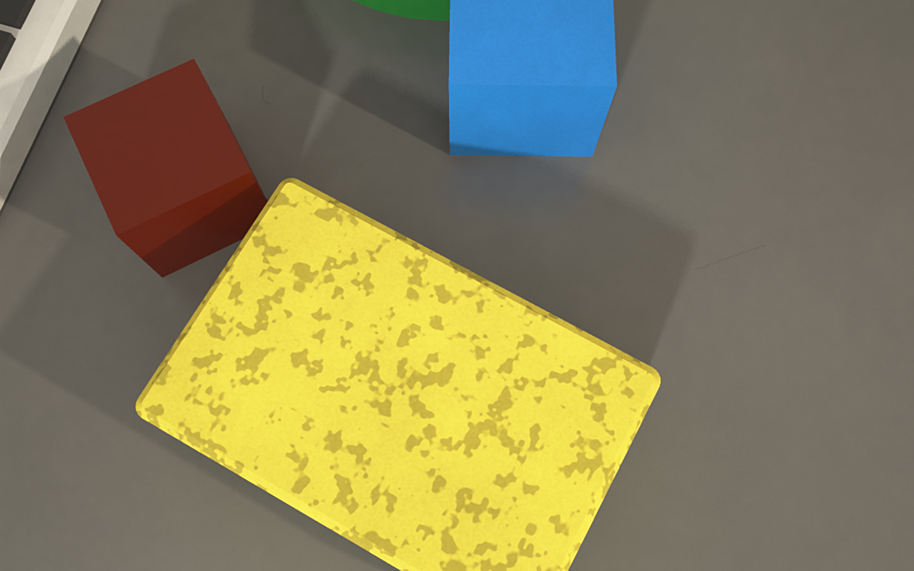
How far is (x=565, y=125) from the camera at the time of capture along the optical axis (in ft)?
0.752

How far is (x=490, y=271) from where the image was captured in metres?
0.238

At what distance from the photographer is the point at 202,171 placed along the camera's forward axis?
0.687 feet

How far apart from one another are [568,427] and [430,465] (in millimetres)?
31

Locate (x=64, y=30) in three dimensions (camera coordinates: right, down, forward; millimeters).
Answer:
(-108, -70, 246)

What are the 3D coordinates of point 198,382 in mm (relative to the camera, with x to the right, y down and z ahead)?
(-57, 21, 197)

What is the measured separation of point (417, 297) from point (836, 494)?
116mm

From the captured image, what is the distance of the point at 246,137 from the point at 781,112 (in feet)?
0.492

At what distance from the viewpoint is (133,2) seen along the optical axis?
261 mm

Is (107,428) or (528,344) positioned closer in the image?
(528,344)

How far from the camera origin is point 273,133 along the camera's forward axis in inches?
9.81

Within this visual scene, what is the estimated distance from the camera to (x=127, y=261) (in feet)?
0.783

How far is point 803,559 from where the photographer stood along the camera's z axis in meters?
0.218

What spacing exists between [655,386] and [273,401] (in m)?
0.084

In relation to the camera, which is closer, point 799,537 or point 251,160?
point 799,537

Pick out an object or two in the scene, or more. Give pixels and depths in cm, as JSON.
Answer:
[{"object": "sponge", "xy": [399, 394], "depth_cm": 19.6}]

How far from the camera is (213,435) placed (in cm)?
19.3
